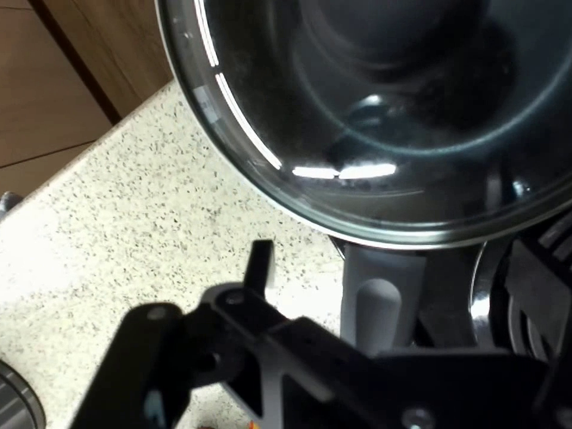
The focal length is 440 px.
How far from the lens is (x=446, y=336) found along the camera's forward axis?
0.299 m

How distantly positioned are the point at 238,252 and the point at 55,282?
240 mm

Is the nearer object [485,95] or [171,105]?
[485,95]

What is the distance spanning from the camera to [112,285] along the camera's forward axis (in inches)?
18.49

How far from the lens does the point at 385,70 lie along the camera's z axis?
241 millimetres

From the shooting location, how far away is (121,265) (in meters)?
0.455

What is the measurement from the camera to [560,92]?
0.218 meters

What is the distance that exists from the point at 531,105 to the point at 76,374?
0.562 meters

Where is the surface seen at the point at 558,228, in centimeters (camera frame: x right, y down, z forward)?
(15.6, 0.8, 24.1)

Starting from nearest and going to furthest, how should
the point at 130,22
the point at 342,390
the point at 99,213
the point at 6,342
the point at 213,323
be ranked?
the point at 342,390
the point at 213,323
the point at 99,213
the point at 6,342
the point at 130,22

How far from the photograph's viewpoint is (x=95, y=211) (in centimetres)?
44.2

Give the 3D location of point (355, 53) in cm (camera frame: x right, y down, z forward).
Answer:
(3.9, -8.9, 24.1)

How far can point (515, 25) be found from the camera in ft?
0.699

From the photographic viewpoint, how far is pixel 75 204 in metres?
0.449

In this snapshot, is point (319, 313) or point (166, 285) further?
point (166, 285)

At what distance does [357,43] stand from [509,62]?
0.264 ft

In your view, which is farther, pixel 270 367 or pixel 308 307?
pixel 308 307

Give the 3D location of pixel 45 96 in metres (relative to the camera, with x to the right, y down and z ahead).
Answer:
(-0.615, -0.304, 1.165)

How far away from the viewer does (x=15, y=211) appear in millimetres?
487

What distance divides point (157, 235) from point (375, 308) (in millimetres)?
258

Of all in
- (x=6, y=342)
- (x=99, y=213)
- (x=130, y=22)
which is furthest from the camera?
(x=130, y=22)

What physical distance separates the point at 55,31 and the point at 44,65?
141mm

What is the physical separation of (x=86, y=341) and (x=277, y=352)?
0.499 meters
